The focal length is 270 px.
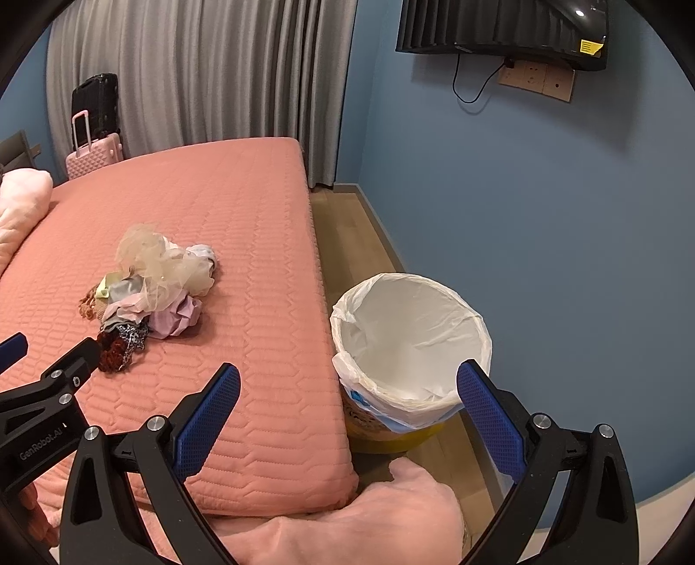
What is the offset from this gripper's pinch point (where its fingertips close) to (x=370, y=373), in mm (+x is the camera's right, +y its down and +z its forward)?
(43, 124, 382)

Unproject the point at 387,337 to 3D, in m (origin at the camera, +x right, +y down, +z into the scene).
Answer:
(0.082, 0.093, 0.549)

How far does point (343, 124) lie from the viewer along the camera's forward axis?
1.550 m

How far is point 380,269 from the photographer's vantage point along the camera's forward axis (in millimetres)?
1301

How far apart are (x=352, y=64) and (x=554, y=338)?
5.827ft

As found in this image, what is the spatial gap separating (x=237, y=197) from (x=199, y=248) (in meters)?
0.302

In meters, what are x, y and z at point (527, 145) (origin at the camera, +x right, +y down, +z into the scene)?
(0.430, -0.349, 0.465)

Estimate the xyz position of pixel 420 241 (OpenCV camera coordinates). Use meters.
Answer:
(0.300, -0.208, 1.075)

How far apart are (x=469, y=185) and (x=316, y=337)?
0.667m

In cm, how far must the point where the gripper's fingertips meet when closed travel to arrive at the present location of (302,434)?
20.3

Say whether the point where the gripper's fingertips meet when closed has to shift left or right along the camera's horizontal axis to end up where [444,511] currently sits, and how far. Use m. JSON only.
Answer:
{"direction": "right", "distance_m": 0.109}

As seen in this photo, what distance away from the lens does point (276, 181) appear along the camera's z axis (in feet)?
2.429

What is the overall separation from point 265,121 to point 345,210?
790 millimetres

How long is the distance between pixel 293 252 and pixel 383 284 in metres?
0.182

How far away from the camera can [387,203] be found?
136.7 cm

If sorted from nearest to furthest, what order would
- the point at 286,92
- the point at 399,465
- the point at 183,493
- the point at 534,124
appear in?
the point at 183,493 < the point at 399,465 < the point at 534,124 < the point at 286,92

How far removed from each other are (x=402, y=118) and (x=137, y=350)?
1305 millimetres

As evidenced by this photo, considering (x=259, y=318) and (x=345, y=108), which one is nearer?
(x=259, y=318)

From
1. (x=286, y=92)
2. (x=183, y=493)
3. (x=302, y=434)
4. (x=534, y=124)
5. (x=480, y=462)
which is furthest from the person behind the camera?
(x=286, y=92)

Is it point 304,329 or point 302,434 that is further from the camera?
point 304,329

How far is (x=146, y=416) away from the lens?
24.2 centimetres

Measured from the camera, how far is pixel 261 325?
372mm

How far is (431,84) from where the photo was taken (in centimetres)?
78.1

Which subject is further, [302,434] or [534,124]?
[534,124]

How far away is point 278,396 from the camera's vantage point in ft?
0.998

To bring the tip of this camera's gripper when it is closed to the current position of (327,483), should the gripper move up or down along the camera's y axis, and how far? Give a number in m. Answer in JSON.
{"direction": "down", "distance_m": 0.176}

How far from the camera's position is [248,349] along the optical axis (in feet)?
1.123
